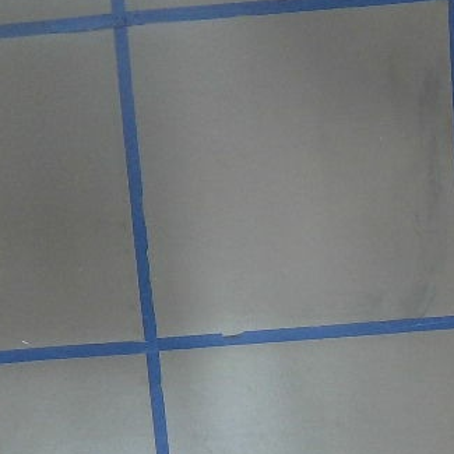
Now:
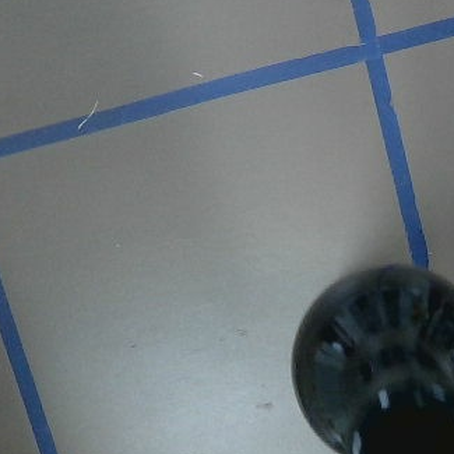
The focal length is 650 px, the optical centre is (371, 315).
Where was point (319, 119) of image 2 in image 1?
[107, 386]
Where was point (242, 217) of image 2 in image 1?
[42, 444]
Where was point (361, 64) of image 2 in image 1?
[142, 354]
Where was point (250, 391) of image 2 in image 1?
out of view
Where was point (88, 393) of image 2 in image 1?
out of view
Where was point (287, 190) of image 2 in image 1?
[77, 431]
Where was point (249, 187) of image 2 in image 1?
[50, 425]
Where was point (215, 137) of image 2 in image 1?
[32, 386]
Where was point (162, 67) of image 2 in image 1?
[1, 332]
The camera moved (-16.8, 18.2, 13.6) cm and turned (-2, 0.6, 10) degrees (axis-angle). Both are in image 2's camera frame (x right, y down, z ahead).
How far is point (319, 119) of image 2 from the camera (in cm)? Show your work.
Match in image 1: (107, 386)
Lens distortion: small
With the camera's turn undone = (107, 386) rotated by (2, -0.6, -10) degrees = (115, 409)
Shift in y = 409 - 119 = 290 px
Pixels from centre = 409 - 315 = 94 px
Depth = (focal length * move down - pixels from centre * move ahead) / shift = (650 * 18.2 - 94 * 13.6) / 290 = (11830 - 1278.4) / 290 = 10551.6 / 290 = 36.4 cm
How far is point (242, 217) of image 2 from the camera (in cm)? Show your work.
Match in image 1: (42, 444)
Lens distortion: small
With the camera's turn undone = (42, 444) rotated by (2, -0.6, -10) degrees = (61, 477)
Shift in y = 477 - 217 = 260 px
Pixels from centre = 477 - 315 = 162 px
Depth = (focal length * move down - pixels from centre * move ahead) / shift = (650 * 18.2 - 162 * 13.6) / 260 = (11830 - 2203.2) / 260 = 9626.8 / 260 = 37.0 cm
